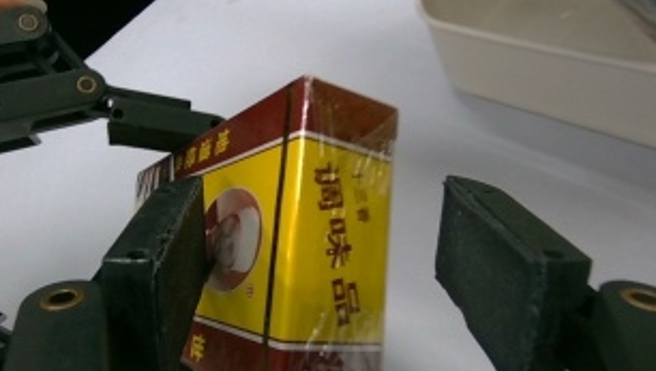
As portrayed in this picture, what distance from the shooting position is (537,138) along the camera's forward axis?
0.212 metres

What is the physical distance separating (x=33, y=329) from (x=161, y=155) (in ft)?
0.795

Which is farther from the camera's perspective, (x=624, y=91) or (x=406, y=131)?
(x=406, y=131)

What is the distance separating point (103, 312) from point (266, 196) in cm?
3.5

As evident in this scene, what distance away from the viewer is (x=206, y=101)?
0.321m

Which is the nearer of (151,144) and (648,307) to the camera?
(648,307)

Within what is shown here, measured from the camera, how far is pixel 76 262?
0.268m

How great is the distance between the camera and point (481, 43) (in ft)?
0.641

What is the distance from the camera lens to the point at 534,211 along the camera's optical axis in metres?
0.192

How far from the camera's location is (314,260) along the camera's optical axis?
0.066m

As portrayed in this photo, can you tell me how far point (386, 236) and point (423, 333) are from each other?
0.386 feet

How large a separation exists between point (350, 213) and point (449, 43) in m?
0.162

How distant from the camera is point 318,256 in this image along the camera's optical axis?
67 millimetres

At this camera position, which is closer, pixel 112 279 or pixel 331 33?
pixel 112 279

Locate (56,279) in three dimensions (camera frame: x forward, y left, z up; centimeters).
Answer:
(26.5, 16.3, -5.7)

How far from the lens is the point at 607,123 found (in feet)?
0.618

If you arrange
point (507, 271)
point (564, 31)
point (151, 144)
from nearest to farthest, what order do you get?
point (507, 271)
point (151, 144)
point (564, 31)

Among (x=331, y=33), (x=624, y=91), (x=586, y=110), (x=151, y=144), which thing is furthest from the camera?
(x=331, y=33)

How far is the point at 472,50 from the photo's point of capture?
20.3 cm

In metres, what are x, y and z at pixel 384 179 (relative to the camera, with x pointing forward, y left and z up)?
(0.074, -0.009, 0.001)

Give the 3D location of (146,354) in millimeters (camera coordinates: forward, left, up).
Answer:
(83, 33, -31)

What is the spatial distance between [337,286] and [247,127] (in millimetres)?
34
